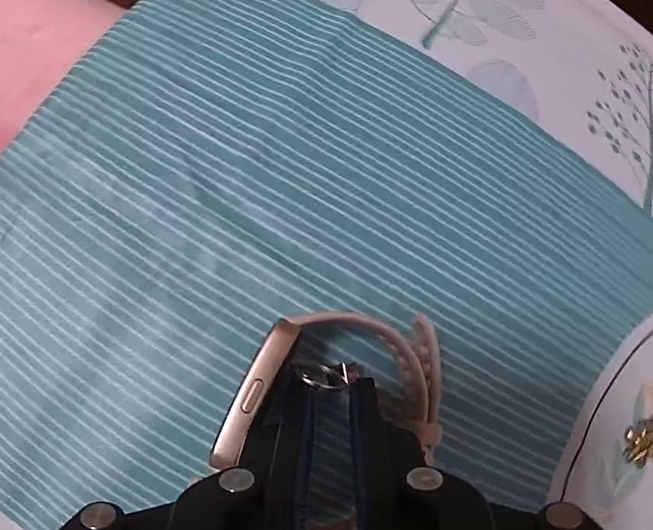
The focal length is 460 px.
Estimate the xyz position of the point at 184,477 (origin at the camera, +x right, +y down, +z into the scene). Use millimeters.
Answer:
(-43, 63, 121)

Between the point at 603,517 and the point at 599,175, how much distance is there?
0.147 m

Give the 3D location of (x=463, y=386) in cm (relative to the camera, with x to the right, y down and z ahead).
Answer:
(4.5, 4.0, 14.1)

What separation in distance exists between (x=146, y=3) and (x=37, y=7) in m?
0.263

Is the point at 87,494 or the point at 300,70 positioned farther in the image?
the point at 300,70

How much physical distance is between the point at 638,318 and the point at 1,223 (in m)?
0.252

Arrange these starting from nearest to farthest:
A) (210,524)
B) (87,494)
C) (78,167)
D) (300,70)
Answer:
(210,524), (87,494), (78,167), (300,70)

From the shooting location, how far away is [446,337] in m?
0.145

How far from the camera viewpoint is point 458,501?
0.067m

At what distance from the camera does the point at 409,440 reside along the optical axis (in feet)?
0.297

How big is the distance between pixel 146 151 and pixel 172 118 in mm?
15

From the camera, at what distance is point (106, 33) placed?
15.7cm

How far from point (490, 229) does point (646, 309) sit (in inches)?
3.37

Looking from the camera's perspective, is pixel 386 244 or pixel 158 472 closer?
pixel 158 472

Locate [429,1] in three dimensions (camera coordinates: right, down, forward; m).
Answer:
(0.049, -0.126, 0.187)

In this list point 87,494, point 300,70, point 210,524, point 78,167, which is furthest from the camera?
point 300,70

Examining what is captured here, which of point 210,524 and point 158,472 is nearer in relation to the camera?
point 210,524

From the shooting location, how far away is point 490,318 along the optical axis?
149 millimetres

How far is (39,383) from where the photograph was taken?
12.0 cm

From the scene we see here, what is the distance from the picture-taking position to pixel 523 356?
147 mm

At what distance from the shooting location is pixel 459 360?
0.469 ft

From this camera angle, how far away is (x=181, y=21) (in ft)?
0.534

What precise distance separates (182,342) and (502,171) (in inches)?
5.19
